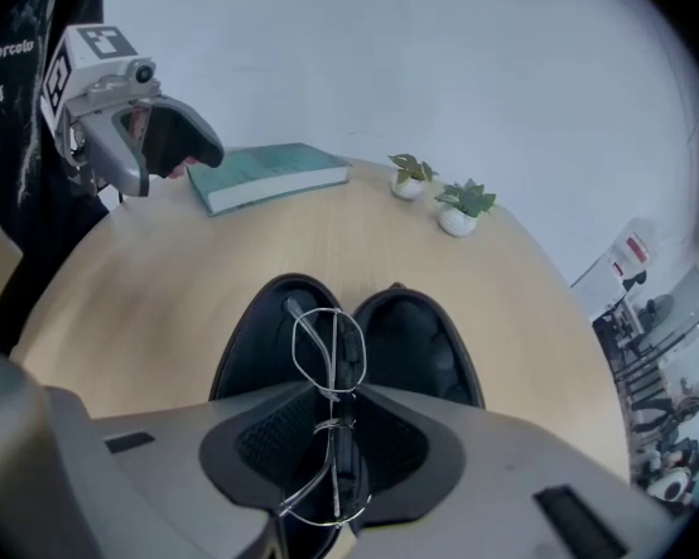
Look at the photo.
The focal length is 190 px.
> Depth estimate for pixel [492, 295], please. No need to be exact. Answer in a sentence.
The camera is 226 millimetres from pixel [492, 295].
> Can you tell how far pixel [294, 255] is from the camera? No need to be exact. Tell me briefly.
194 millimetres or so.
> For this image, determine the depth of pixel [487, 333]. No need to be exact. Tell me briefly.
About 182 millimetres.
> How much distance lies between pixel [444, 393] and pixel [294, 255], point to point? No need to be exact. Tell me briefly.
About 178 millimetres.
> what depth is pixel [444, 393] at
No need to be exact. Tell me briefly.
Around 103 millimetres.
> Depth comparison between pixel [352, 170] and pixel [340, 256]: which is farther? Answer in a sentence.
Pixel [352, 170] is farther.
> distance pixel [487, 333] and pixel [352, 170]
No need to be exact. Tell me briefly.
About 407 millimetres.
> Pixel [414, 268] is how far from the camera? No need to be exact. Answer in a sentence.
The depth is 223 millimetres.
